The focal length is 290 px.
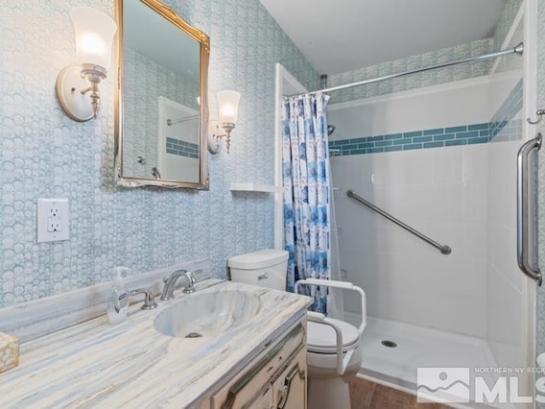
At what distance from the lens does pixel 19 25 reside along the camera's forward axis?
745 mm

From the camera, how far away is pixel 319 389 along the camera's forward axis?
149 cm

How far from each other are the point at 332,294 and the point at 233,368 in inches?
61.0

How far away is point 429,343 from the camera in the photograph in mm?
2386

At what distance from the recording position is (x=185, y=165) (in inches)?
49.7

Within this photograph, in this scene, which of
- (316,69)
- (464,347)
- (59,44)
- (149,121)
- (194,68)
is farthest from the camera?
(316,69)

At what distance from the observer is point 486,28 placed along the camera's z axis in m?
2.21

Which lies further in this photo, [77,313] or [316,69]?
[316,69]

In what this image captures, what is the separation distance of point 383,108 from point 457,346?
2.08 m

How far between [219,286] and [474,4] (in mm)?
2366

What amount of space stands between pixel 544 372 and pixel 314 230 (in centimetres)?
124

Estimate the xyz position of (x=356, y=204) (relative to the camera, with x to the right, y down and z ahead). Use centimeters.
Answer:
(81, 0, 284)

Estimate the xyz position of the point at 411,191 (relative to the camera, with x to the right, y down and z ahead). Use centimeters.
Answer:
(122, -12, 263)

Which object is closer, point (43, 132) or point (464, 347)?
point (43, 132)

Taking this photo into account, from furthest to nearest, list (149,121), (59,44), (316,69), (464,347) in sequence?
(316,69) > (464,347) > (149,121) > (59,44)

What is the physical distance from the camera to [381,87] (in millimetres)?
2739

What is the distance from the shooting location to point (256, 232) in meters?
1.80

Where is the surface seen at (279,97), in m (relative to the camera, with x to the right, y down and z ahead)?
(0.05, -0.76, 2.05)

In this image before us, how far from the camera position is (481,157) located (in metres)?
2.39

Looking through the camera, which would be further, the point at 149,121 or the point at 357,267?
the point at 357,267

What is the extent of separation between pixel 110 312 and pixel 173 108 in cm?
81

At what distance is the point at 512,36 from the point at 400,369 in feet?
6.97

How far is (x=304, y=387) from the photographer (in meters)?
1.10
